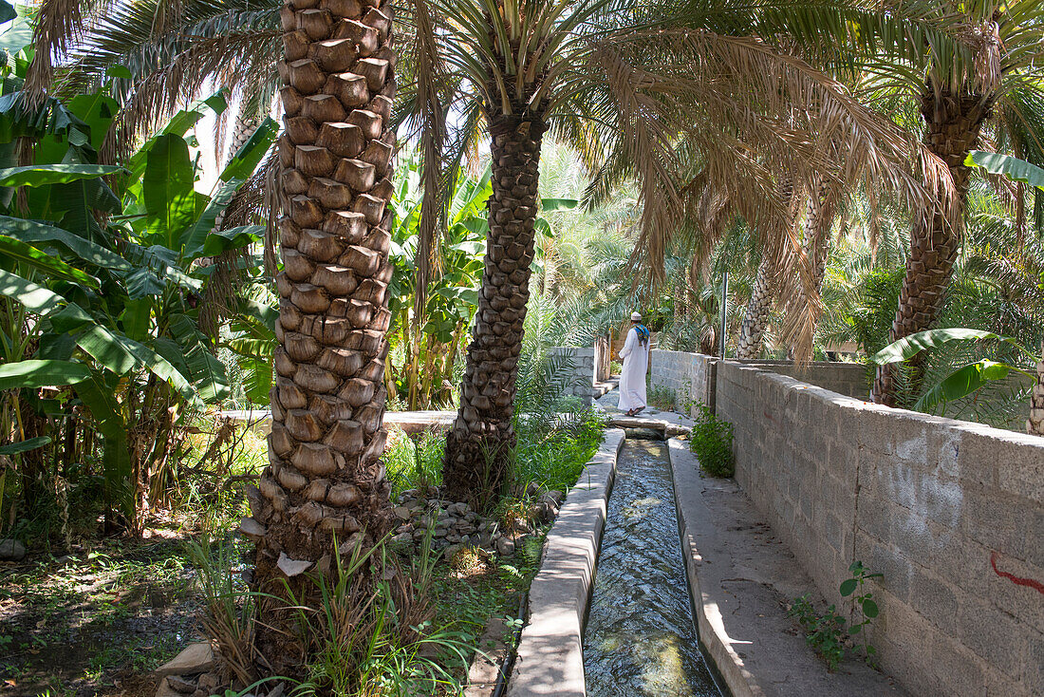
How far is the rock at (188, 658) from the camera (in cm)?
328.9
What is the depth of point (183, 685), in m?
3.127
